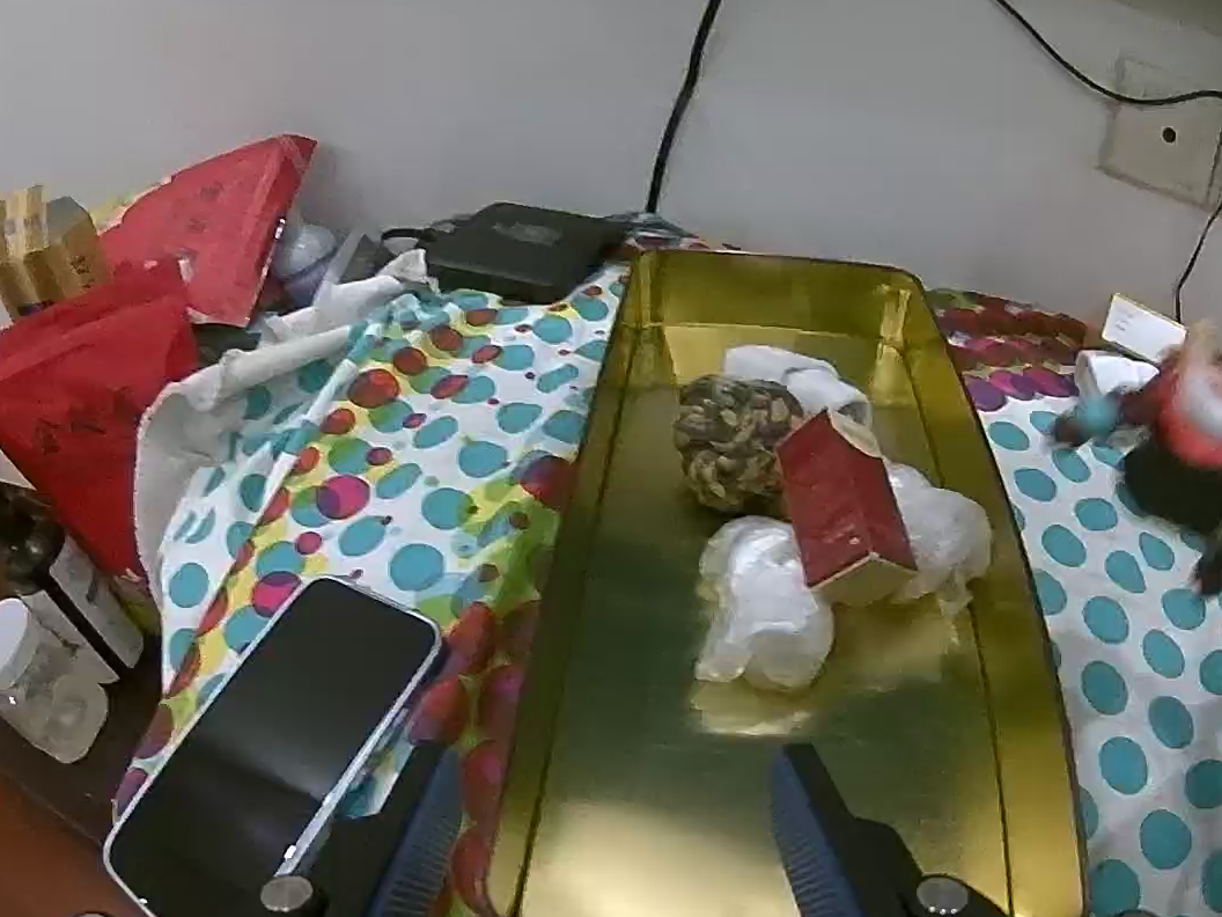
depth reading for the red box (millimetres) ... 226
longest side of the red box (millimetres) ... 70
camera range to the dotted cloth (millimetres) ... 210
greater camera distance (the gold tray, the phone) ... phone
